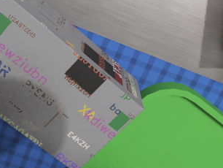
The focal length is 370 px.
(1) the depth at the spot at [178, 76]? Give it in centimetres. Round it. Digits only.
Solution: 28
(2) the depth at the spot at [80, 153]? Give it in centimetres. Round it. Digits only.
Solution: 24
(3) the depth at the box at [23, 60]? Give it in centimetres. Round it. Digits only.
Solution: 22
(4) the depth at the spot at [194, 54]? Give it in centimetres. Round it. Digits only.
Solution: 27
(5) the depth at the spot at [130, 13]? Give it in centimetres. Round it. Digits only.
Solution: 25
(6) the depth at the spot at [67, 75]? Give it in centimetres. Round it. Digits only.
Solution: 22
